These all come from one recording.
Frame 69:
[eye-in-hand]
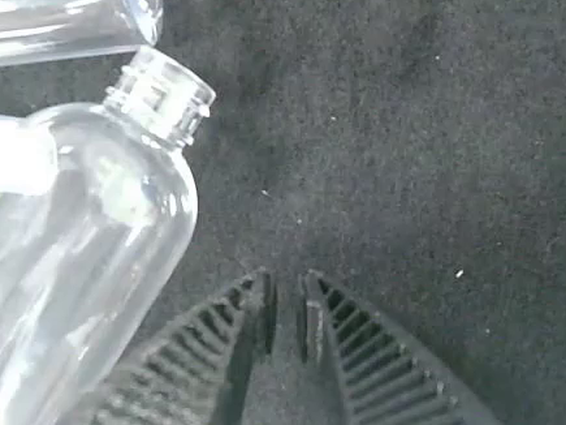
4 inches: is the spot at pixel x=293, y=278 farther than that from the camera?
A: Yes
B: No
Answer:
A
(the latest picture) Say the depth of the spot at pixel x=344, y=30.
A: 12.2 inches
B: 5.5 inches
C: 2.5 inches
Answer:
B
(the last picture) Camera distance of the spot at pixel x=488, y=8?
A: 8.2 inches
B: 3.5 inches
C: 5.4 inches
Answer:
C
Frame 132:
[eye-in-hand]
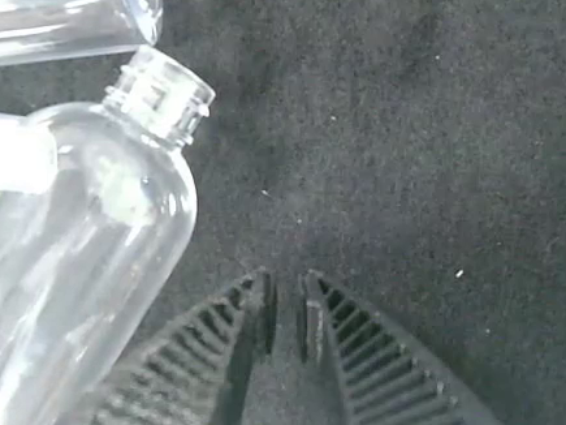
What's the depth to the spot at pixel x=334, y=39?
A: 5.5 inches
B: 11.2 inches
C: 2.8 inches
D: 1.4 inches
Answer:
A
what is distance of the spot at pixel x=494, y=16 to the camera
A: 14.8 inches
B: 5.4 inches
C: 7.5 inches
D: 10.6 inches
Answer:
B
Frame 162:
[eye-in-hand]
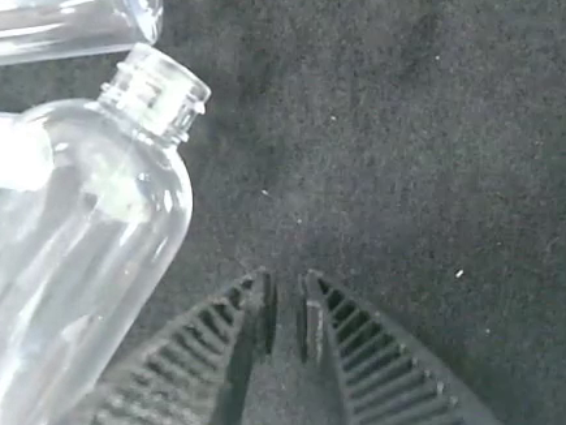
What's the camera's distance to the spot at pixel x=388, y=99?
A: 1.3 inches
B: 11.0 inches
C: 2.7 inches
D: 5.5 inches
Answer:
D
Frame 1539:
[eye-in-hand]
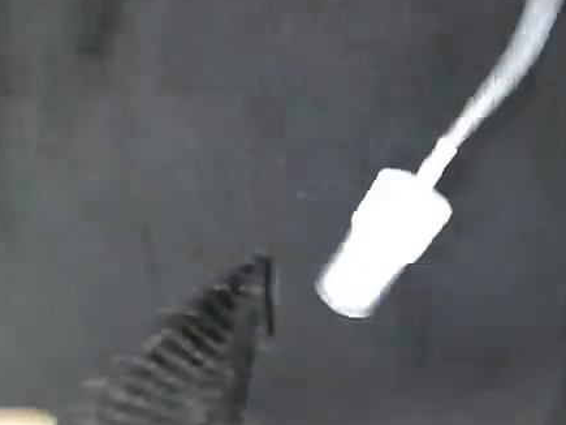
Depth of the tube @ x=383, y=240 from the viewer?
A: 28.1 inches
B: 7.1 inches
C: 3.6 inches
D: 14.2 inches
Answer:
B
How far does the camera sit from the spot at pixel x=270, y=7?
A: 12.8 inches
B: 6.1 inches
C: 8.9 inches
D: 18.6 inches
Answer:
B
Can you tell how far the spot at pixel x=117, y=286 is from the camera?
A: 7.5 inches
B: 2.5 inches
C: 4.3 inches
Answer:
A
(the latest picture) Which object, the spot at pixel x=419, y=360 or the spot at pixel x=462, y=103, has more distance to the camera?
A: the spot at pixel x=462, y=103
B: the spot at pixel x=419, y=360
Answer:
B
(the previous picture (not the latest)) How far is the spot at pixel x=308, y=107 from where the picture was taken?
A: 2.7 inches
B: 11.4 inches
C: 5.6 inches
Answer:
C
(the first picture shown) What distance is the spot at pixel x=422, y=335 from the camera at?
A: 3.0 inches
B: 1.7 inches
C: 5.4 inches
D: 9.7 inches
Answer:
C
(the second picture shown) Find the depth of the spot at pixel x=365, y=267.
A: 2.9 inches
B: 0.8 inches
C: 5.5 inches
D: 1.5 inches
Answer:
C
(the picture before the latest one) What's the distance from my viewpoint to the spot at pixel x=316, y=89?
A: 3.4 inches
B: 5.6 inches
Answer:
B
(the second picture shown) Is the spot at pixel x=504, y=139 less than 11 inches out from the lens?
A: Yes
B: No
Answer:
A
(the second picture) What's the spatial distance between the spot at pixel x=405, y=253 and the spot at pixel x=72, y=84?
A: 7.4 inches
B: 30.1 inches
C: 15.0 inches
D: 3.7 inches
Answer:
D
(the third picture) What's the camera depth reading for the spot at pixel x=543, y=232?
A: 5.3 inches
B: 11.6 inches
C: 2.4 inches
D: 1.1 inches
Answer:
A
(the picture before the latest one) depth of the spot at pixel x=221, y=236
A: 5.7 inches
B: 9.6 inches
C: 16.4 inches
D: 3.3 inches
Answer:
A
